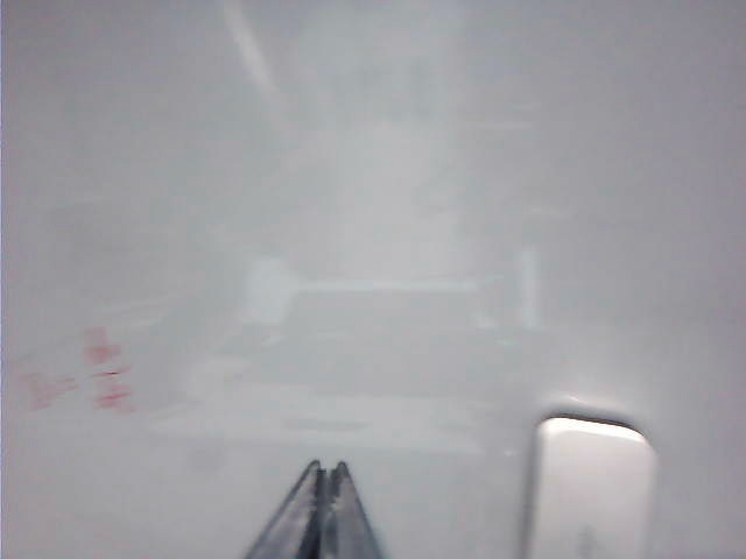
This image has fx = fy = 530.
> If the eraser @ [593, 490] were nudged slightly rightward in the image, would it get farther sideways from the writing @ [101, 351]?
Yes.
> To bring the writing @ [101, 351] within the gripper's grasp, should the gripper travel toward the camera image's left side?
Yes.
